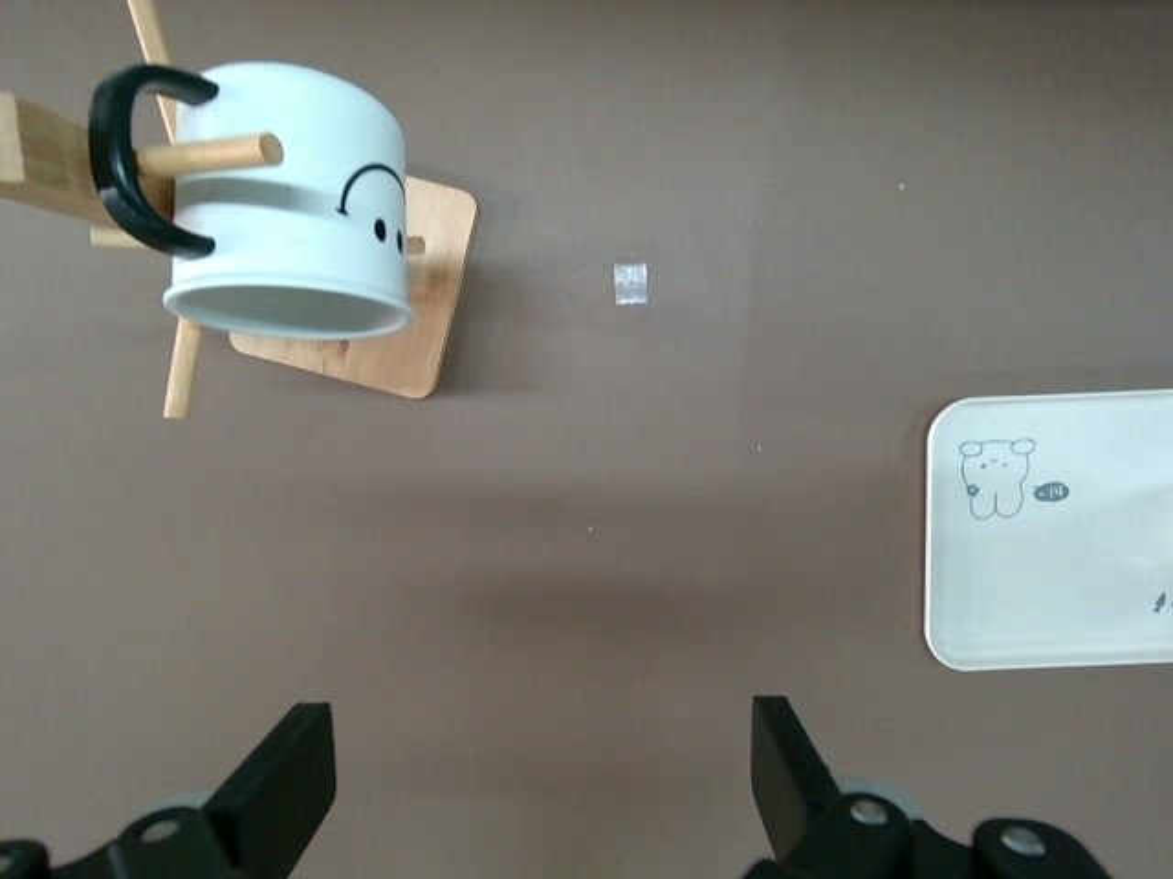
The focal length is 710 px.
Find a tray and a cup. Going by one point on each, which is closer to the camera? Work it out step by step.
Tray: at (1049, 504), depth ≈ 55.9 cm
Cup: at (290, 248), depth ≈ 25.3 cm
Compare the depths: 25.3 < 55.9
Answer: cup
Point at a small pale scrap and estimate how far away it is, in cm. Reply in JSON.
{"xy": [629, 273], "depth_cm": 54.2}
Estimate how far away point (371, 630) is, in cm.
57.5
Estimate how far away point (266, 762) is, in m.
0.123
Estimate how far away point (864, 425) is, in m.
0.554
